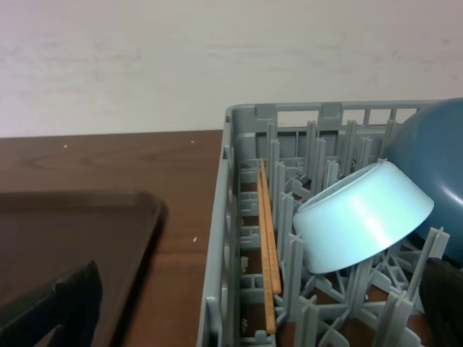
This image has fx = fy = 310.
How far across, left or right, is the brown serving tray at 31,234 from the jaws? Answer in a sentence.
Lining my fingers up with the brown serving tray at 31,234 takes a sideways move of 27cm to the left.

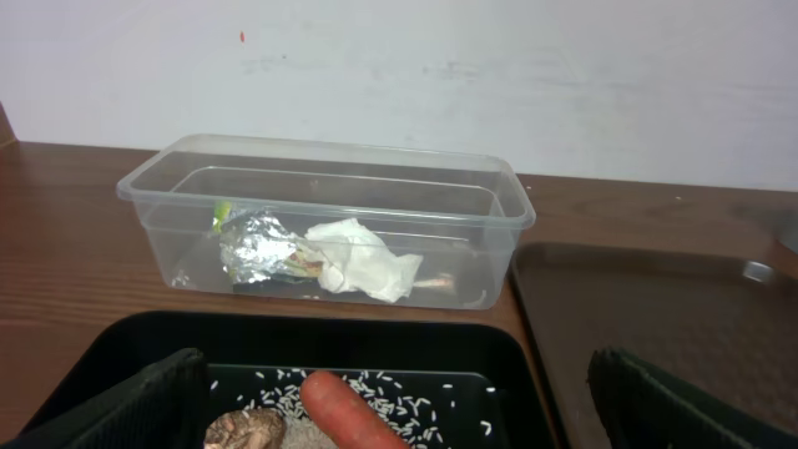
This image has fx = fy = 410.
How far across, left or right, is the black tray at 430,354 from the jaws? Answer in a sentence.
Lining my fingers up with the black tray at 430,354 takes a sideways move of 2cm to the right.

